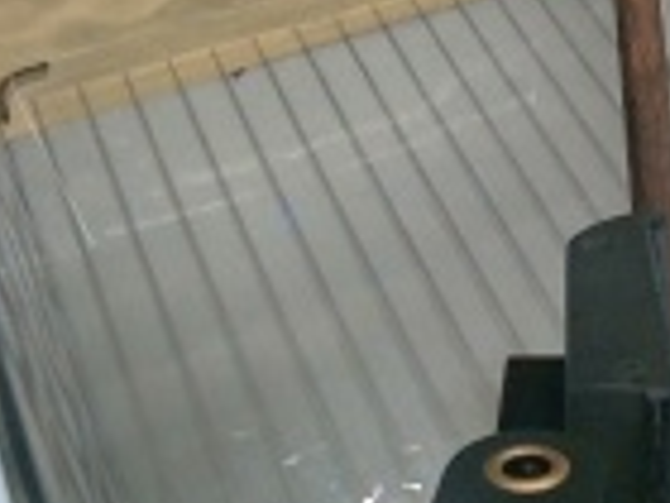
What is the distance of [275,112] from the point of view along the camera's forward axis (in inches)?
9.84

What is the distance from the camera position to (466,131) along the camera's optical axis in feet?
0.795

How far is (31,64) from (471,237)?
10.9 cm

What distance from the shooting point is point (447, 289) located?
220 millimetres

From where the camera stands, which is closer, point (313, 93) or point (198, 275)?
point (198, 275)

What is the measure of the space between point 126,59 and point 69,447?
12.4 centimetres

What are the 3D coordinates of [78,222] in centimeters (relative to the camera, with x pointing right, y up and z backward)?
(-5.2, 0.6, -23.8)

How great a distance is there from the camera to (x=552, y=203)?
0.752 ft

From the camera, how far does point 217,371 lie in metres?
0.215

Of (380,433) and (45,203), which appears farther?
(45,203)

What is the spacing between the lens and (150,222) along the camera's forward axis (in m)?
0.236

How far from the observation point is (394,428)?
205mm

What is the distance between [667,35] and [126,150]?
131mm

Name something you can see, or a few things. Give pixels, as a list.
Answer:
- brown chopstick (638,21)

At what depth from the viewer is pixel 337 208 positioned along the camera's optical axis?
0.234m

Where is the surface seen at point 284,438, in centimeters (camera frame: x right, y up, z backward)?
(-0.8, -3.6, -20.6)

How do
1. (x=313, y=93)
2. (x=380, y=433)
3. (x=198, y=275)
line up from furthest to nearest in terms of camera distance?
(x=313, y=93), (x=198, y=275), (x=380, y=433)

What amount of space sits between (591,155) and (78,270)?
0.371ft
